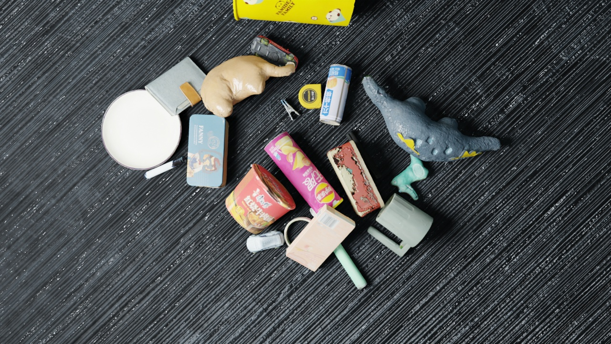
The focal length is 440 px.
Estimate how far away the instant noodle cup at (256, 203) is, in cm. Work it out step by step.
Opposite edges: (251, 165), (294, 208)
Physical size ≈ 14.0 cm
Size in the image = √((294 - 251)² + (208 - 165)²) = 61 px
Depth = focal length × physical size / size in the image = 440 × 14.0 / 61 = 101.0 cm
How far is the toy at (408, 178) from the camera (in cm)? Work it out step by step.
Opposite edges: (419, 159), (401, 192)
Physical size ≈ 9.0 cm
Size in the image = √((419 - 401)² + (192 - 159)²) = 38 px
Depth = focal length × physical size / size in the image = 440 × 9.0 / 38 = 104.2 cm
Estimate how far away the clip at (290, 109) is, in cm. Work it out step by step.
Opposite edges: (280, 101), (294, 118)
Physical size ≈ 5.4 cm
Size in the image = √((294 - 280)² + (118 - 101)²) = 22 px
Depth = focal length × physical size / size in the image = 440 × 5.4 / 22 = 108.0 cm
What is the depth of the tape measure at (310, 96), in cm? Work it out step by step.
Opposite edges: (310, 84), (310, 109)
Physical size ≈ 6.0 cm
Size in the image = 109 - 84 = 25 px
Depth = focal length × physical size / size in the image = 440 × 6.0 / 25 = 105.6 cm
